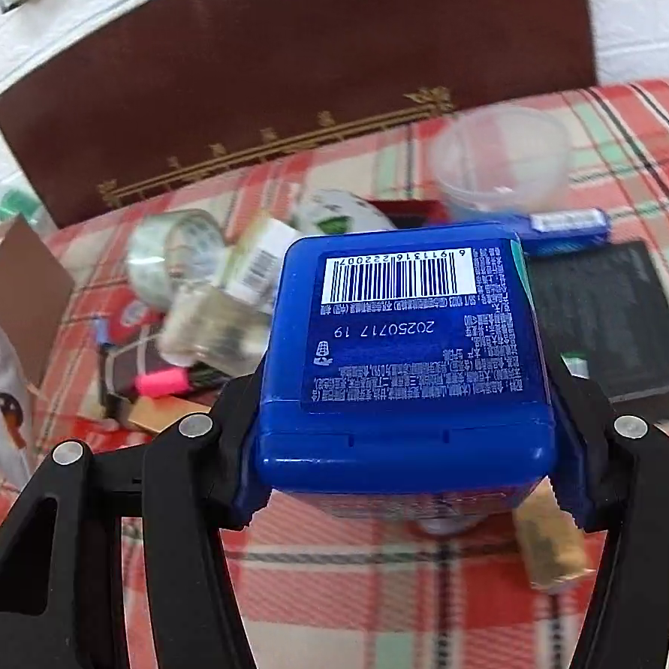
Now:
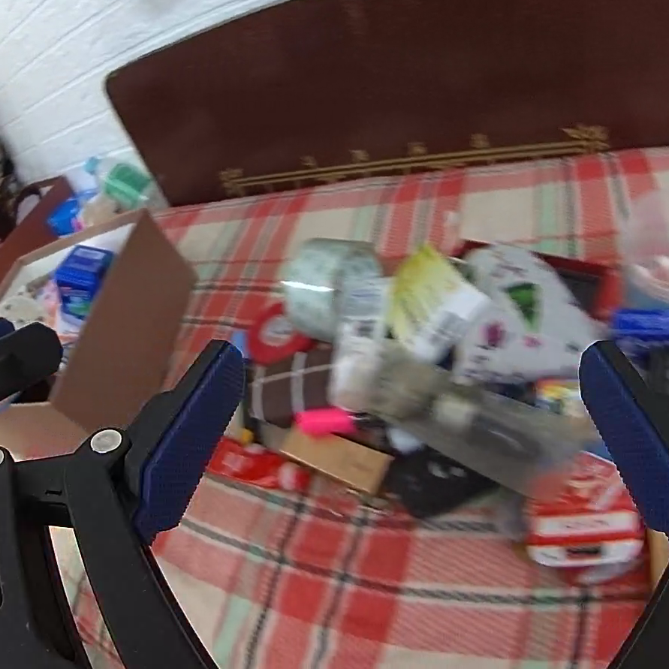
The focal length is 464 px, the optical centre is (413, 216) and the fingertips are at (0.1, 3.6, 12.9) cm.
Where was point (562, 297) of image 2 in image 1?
[378, 226]
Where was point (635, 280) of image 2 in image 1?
[455, 200]
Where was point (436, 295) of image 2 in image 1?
[254, 240]
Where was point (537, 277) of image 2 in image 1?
[353, 211]
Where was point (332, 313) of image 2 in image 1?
[168, 277]
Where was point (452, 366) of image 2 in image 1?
[262, 301]
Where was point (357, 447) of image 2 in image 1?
[196, 406]
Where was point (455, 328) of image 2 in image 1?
[269, 267]
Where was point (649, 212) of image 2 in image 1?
[471, 139]
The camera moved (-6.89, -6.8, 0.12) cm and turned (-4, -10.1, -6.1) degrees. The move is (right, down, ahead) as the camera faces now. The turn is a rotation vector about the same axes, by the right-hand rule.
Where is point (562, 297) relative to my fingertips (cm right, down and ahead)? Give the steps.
Match in image 1: (378, 226)
Lens distortion: small
Corrected for the turn = (378, 226) rotated by (4, 10.1, 6.1) degrees = (461, 194)
Disparity in y = 194 − 297 = -103 px
Pixels from centre = 194 − 216 = -22 px
Depth = (focal length × move down − pixels from centre × move ahead) / disparity = (464 × (-6.8) − (-22) × 0.12) / (-103) = (-3155.2 − (-2.64)) / (-103) = -3152.56 / (-103) = 30.6 cm
Right of the camera ≈ 10.3 cm
Down from the camera ≈ 5.6 cm
From the fingertips = (right, down, depth) − fingertips = (10.3, 5.6, 30.6) − (0.1, 3.6, 12.9) = (10.2, 2.0, 17.7) cm
Between the fingers? no
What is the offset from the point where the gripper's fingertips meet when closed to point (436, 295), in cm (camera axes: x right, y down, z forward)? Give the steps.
Match in image 1: (254, 240)
Lens distortion: small
Corrected for the turn = (254, 240) rotated by (4, 10.1, 6.1) degrees = (341, 195)
Disparity in y = 195 − 295 = -100 px
Pixels from centre = 195 − 216 = -21 px
Depth = (focal length × move down − pixels from centre × move ahead) / disparity = (464 × (-6.8) − (-21) × 0.12) / (-100) = (-3155.2 − (-2.52)) / (-100) = -3152.68 / (-100) = 31.5 cm
Right of the camera = (x − centre x) × depth / focal length = (436 − 413) × 31.5 / 464 = 1.6 cm
Down from the camera = (y − centre y) × depth / focal length = (295 − 216) × 31.5 / 464 = 5.4 cm
From the fingertips = (right, down, depth) − fingertips = (1.6, 5.4, 31.5) − (0.1, 3.6, 12.9) = (1.5, 1.8, 18.6) cm
Between the fingers? no
